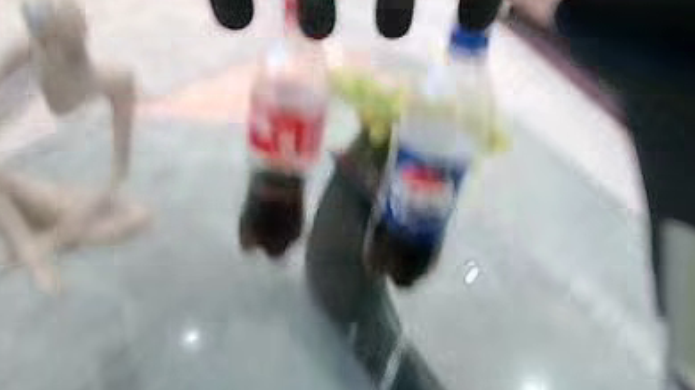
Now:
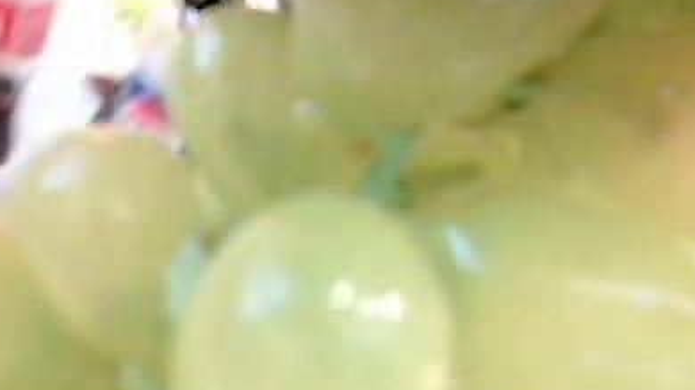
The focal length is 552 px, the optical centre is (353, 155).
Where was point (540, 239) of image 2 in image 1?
out of view
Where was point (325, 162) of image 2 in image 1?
out of view
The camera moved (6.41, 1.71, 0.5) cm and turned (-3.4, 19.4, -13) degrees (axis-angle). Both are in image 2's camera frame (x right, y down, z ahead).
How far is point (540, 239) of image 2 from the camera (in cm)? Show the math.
Match in image 1: out of view, so can't triangulate
Depth by eye ≈ 7.6 cm
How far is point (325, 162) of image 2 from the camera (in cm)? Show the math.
Match in image 1: out of view, so can't triangulate
Depth by eye ≈ 8.2 cm
